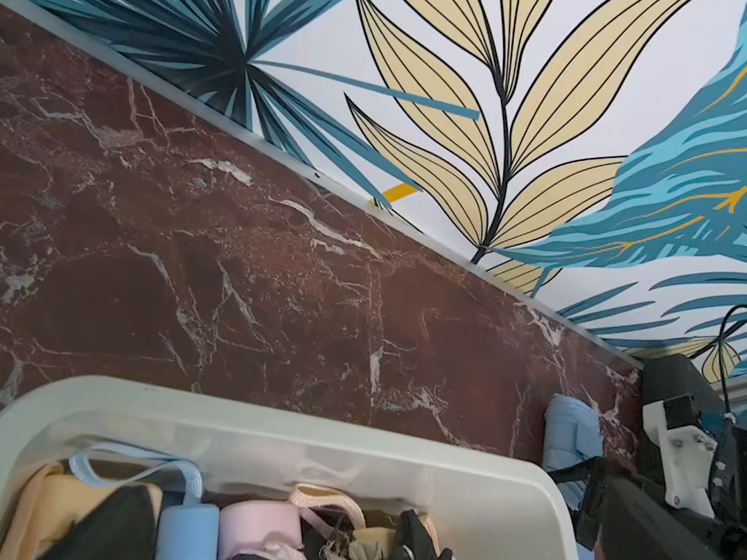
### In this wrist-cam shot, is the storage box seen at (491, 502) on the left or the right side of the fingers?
That's right.

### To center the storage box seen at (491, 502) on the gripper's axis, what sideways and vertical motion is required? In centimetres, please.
Shift 7.3 cm right and 17.5 cm down.

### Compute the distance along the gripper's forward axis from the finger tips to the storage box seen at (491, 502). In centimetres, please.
Around 12.4 cm forward.

